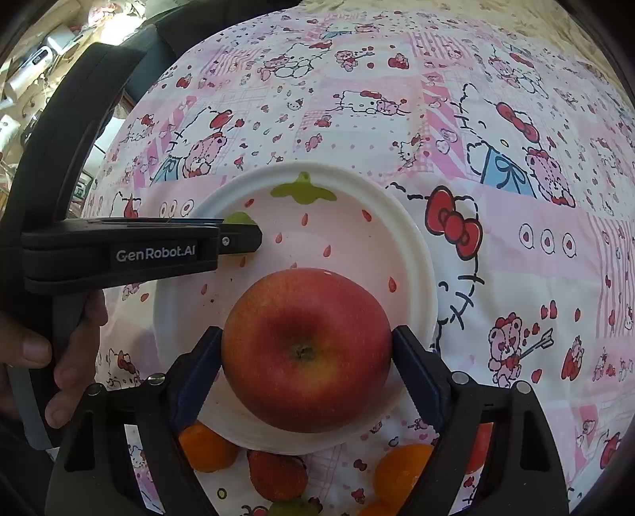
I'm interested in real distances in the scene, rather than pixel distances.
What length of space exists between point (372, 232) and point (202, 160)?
0.583 ft

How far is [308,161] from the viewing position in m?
0.170

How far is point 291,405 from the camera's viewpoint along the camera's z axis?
0.080 meters

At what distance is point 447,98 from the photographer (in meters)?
0.160

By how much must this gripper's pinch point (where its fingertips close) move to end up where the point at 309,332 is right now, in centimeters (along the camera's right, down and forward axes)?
(-0.1, -1.2, -4.4)

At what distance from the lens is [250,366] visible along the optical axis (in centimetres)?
8.4

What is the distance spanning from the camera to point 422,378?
0.238 feet

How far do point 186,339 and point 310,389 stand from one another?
13.0cm

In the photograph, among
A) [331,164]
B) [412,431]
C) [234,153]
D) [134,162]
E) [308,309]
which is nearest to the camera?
[308,309]

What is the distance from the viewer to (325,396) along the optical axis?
8.0 centimetres

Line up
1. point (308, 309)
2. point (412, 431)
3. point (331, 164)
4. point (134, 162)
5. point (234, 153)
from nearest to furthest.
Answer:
point (308, 309) → point (412, 431) → point (331, 164) → point (234, 153) → point (134, 162)

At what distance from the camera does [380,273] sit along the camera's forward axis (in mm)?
150

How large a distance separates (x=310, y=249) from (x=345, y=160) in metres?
0.074

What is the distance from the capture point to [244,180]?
0.600ft

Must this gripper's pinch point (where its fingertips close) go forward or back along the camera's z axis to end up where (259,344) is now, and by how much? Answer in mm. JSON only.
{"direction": "back", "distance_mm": 44}

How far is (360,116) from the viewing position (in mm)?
188

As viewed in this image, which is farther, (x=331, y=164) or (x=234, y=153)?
(x=234, y=153)

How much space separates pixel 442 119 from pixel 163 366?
291 mm

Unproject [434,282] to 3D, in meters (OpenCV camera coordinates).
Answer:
(0.070, 0.010, 0.121)

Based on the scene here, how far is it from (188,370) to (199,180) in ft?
0.613

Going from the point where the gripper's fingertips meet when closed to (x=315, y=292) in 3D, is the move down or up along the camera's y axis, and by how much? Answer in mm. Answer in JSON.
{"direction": "up", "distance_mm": 26}

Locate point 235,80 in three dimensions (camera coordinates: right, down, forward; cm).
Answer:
(-10.5, -26.6, 27.1)

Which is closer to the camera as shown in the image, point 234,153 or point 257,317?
point 257,317

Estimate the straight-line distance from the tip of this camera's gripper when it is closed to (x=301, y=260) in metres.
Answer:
0.060

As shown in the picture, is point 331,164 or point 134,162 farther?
point 134,162

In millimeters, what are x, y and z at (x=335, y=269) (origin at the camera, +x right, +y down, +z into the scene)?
(19, 4, 166)

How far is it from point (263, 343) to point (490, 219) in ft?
0.494
